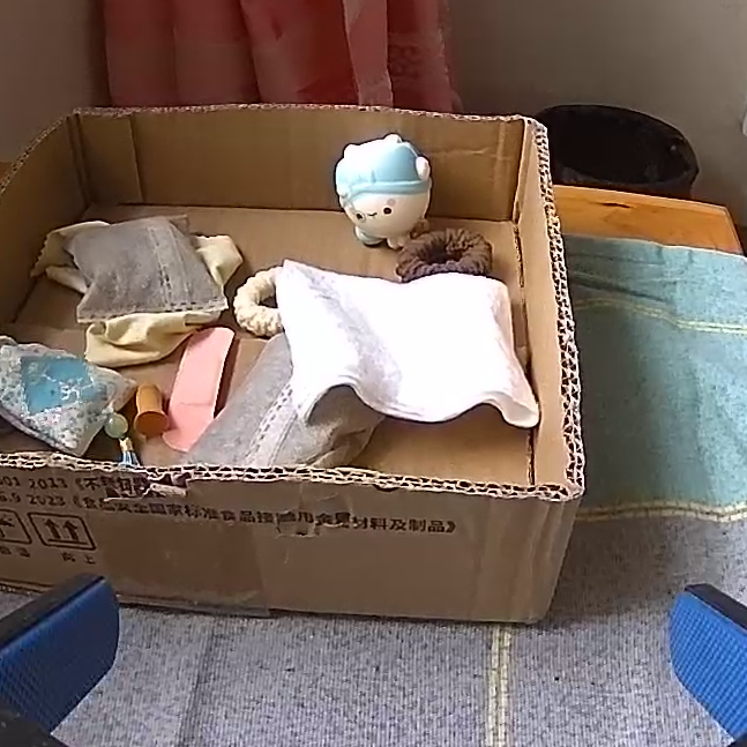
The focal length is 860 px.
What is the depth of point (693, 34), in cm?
115.4
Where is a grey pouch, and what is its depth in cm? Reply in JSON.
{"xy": [139, 264], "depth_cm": 37.5}
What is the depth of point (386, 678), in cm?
28.5
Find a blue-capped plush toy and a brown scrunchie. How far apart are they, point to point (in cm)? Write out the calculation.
Blue-capped plush toy: at (383, 195), depth ≈ 40.3 cm
Brown scrunchie: at (447, 253), depth ≈ 42.1 cm
Offset across the image ≈ 4.0 cm
Depth offset = 42.1 - 40.3 = 1.8 cm
Total distance = sqrt(offset across the image^2 + depth offset^2) = sqrt(4.0^2 + 1.8^2) = 4.4 cm
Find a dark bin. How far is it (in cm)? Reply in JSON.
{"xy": [618, 149], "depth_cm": 122.4}
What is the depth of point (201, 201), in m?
0.461
